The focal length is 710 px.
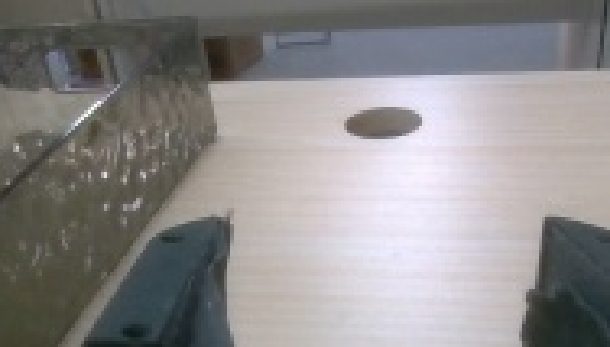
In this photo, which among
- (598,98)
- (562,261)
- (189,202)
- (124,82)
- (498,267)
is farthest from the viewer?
(598,98)

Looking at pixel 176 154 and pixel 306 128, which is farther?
pixel 306 128

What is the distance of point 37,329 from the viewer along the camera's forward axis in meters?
0.28

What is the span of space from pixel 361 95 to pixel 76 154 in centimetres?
24.6

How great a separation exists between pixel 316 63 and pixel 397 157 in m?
2.21

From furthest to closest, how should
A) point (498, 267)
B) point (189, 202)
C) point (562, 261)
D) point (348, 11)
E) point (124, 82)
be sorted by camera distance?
1. point (348, 11)
2. point (189, 202)
3. point (124, 82)
4. point (498, 267)
5. point (562, 261)

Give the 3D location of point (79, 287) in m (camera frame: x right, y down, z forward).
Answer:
(-0.099, 0.050, 0.310)

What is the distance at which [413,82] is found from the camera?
520 mm

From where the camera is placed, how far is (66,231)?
11.83 inches

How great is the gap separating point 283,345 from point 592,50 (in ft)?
5.20

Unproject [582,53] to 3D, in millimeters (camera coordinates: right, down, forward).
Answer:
(656, -282, 1678)

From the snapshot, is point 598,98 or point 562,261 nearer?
point 562,261

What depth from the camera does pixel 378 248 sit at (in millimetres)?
338

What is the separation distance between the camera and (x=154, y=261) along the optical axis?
0.09 meters

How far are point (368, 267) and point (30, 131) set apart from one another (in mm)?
298

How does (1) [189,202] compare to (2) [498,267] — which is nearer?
(2) [498,267]

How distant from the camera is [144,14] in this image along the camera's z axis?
184.6cm

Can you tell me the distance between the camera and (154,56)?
38.3 centimetres

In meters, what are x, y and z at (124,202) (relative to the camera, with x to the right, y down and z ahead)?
(-0.089, 0.015, 0.350)

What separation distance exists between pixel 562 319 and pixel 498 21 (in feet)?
5.54

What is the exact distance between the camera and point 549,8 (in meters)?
1.65

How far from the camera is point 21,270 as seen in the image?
0.27 m

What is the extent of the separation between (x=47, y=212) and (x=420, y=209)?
0.18 m
